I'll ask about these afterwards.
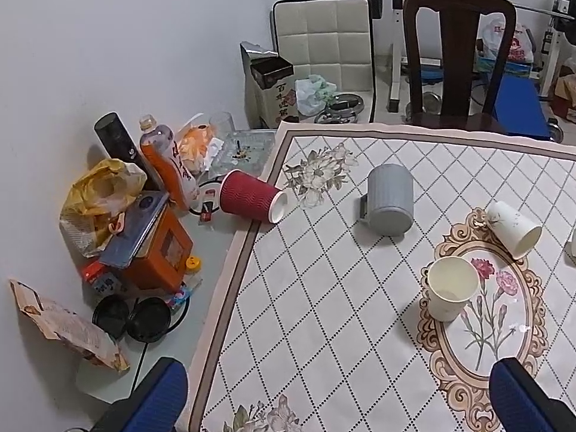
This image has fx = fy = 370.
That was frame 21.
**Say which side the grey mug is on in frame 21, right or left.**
Right

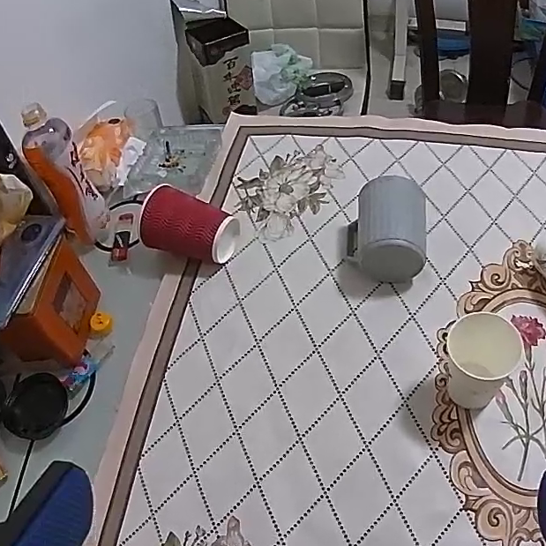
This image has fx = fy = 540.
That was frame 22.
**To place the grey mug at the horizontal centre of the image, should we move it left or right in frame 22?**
Left

